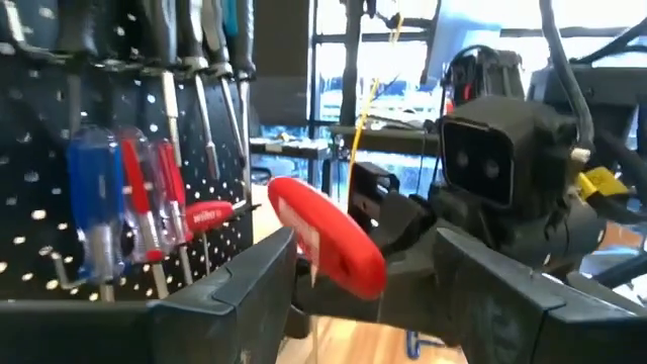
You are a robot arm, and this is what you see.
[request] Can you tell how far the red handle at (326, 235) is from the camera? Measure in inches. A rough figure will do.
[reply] 5
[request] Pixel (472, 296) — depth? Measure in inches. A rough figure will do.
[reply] 3
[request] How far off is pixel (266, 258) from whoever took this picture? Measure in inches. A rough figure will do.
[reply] 3
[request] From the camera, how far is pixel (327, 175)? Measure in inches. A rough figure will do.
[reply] 82
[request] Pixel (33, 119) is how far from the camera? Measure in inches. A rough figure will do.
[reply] 8
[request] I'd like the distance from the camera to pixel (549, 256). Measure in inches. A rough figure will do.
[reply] 7
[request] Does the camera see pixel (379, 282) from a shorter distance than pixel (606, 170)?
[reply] yes
